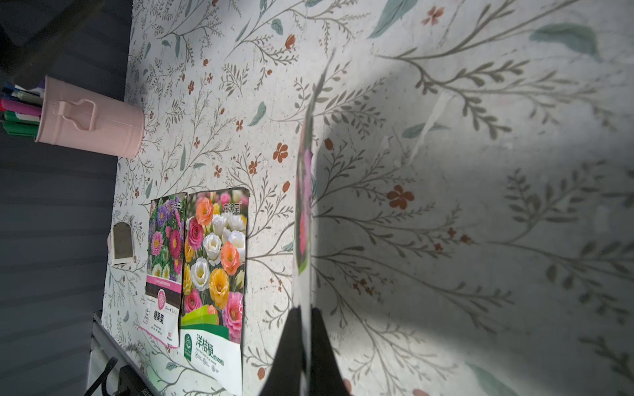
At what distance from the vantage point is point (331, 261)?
0.519 ft

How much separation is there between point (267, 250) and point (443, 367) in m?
0.139

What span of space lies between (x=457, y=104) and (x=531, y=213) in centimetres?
6.2

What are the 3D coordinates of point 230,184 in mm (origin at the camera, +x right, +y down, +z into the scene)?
(-81, -9, 237)

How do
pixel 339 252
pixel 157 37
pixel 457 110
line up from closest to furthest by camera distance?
pixel 457 110, pixel 339 252, pixel 157 37

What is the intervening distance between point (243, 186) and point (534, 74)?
215 mm

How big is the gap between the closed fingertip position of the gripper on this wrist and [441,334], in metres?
0.076

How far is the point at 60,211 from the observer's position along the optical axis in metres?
0.431

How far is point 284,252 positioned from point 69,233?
522 millimetres

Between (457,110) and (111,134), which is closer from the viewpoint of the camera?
(457,110)

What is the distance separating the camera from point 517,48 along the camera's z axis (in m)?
0.111

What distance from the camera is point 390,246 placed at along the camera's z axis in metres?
0.136

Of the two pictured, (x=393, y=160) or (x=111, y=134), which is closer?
(x=393, y=160)

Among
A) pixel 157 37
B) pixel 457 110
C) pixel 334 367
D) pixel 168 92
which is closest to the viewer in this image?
pixel 334 367

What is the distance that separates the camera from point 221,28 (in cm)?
27.7

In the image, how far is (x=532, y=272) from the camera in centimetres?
10.0

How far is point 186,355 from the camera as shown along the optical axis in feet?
0.827

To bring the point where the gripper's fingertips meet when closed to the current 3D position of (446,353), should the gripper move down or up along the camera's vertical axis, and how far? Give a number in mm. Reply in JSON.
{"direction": "down", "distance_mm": 26}

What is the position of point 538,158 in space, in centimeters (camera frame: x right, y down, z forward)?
(10.7, -1.5, 10.3)

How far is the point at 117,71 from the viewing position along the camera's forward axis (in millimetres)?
482

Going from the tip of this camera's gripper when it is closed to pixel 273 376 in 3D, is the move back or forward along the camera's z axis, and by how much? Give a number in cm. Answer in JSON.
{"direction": "back", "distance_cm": 3.5}

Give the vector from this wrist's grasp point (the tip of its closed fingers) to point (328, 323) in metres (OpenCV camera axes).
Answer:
(0.014, 0.033, 0.059)

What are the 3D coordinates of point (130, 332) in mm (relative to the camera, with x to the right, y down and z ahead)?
(-278, 204, 351)

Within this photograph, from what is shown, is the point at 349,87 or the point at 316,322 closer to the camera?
the point at 316,322

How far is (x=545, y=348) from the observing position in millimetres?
95

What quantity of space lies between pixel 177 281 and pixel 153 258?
0.273 ft

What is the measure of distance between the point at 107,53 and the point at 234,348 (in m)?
0.604
